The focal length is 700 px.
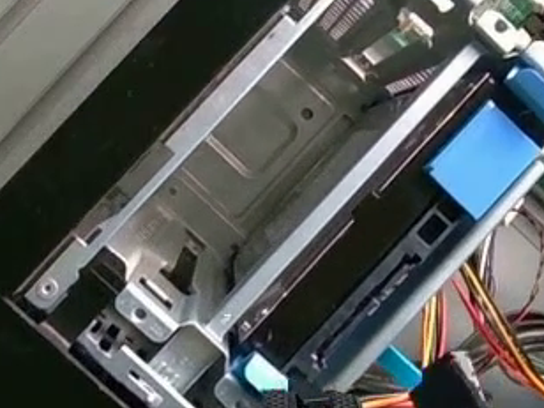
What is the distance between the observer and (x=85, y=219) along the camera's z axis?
0.169 m

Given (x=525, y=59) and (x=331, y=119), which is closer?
(x=525, y=59)

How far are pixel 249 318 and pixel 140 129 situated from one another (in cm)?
6.2

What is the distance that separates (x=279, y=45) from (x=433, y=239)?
2.68 inches

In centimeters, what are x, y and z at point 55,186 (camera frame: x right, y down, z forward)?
(-5.1, -0.4, 16.5)

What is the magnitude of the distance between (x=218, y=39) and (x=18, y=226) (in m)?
0.065

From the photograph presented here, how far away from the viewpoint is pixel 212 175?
13.21 inches

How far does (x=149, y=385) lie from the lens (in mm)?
177

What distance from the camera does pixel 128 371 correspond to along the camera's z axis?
17.5 centimetres

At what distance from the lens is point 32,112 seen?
0.334 metres

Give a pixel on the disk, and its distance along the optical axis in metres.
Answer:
[382,244], 0.192 metres

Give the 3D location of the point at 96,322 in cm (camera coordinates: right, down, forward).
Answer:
(-4.5, 3.0, 18.1)

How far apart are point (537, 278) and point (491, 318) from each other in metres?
0.080

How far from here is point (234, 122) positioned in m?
0.335

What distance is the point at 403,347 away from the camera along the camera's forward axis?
0.341 meters

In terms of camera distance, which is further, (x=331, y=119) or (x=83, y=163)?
(x=331, y=119)

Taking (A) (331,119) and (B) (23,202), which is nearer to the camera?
(B) (23,202)

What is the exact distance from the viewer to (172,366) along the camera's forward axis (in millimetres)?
193
